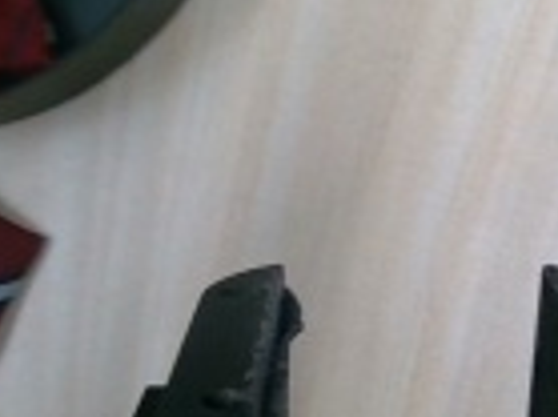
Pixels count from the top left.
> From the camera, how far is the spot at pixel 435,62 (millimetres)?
It's roughly 189 millimetres from the lens.
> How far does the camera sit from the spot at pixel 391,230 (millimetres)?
Looks like 192 millimetres.
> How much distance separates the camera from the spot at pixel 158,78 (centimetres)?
Estimated at 19.6 centimetres.
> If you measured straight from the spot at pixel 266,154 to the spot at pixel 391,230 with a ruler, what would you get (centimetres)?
I'd say 3.2 centimetres.
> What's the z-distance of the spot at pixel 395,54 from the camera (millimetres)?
Somewhere near 190 millimetres.
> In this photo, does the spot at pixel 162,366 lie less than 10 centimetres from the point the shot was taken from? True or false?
false
